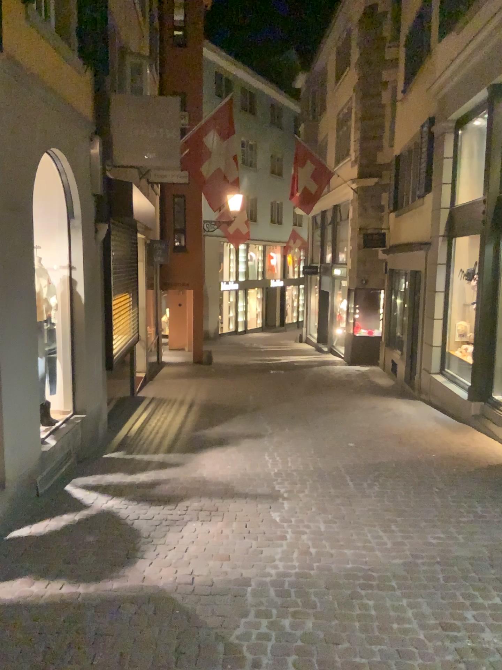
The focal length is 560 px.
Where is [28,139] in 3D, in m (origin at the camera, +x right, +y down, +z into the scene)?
(-1.70, -1.45, 4.29)

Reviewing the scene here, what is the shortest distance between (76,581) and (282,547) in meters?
1.31

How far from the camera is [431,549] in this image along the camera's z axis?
3.72 m

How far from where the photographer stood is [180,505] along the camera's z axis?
4375mm

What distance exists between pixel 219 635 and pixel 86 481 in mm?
2499

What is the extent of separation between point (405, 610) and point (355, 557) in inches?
24.3

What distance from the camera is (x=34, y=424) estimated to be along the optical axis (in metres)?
4.30

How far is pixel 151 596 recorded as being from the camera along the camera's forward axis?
3.00 m

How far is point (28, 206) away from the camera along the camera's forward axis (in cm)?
417

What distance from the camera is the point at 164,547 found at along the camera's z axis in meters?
3.62

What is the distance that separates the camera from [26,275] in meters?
4.19

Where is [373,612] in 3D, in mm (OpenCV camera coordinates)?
(651, 1493, 2928)

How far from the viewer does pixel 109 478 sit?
4.91 m

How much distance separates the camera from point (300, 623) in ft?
9.20

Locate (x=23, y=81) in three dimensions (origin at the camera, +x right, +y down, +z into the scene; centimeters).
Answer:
(-174, -189, 428)

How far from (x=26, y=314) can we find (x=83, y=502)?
1.53m
